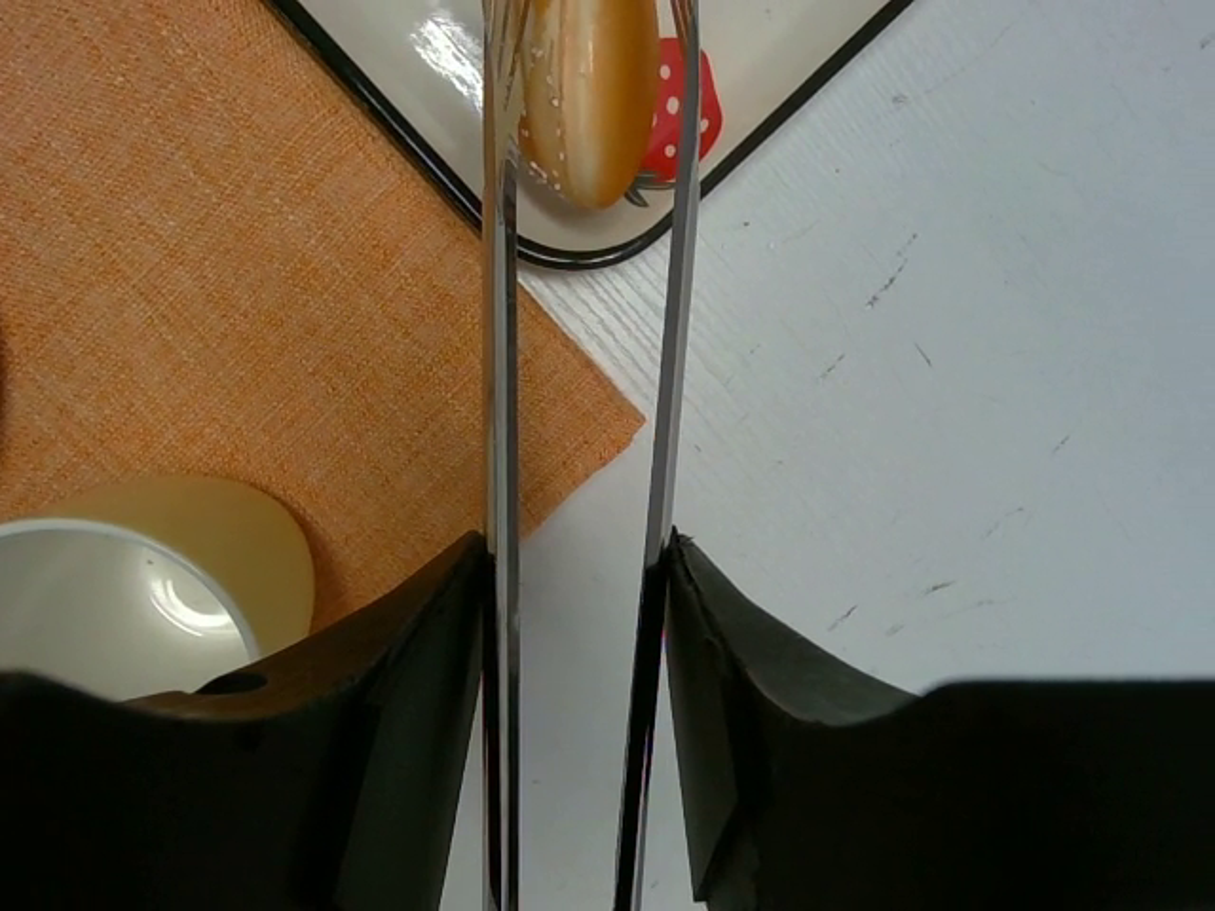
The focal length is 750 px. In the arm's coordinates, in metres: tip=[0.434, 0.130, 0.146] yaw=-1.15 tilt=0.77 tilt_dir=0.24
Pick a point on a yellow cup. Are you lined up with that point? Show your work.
Yellow cup: at (145, 587)
Spot straight below the gripper: (536, 473)
Error right in the image ≈ -0.132 m
Error up in the image ≈ -0.038 m
Image right, in the arm's axes = (cos(yaw), sin(yaw)) = (cos(-1.15), sin(-1.15)) = (0.408, -0.913)
Image up, in the arm's axes = (-sin(yaw), cos(yaw)) = (0.913, 0.408)
Move = error right * image right + error up * image up = -0.132 * (0.408, -0.913) + (-0.038) * (0.913, 0.408) = (-0.089, 0.105) m
Goal = tip + move = (0.434, 0.130) + (-0.089, 0.105) = (0.345, 0.235) m
Distance to move = sqrt((-0.089)^2 + 0.105^2) = 0.138 m
Lined up (within 0.02 m)? 0.138 >= 0.02, so no
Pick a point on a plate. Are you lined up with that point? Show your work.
Plate: at (407, 55)
Spot straight below the gripper: (536, 473)
Error right in the image ≈ -0.041 m
Error up in the image ≈ 0.138 m
Image right, in the arm's axes = (cos(yaw), sin(yaw)) = (cos(-1.15), sin(-1.15)) = (0.408, -0.913)
Image up, in the arm's axes = (-sin(yaw), cos(yaw)) = (0.913, 0.408)
Move = error right * image right + error up * image up = -0.041 * (0.408, -0.913) + 0.138 * (0.913, 0.408) = (0.109, 0.094) m
Goal = tip + move = (0.434, 0.130) + (0.109, 0.094) = (0.543, 0.224) m
Distance to move = sqrt(0.109^2 + 0.094^2) = 0.144 m
Lined up (within 0.02 m)? 0.144 >= 0.02, so no
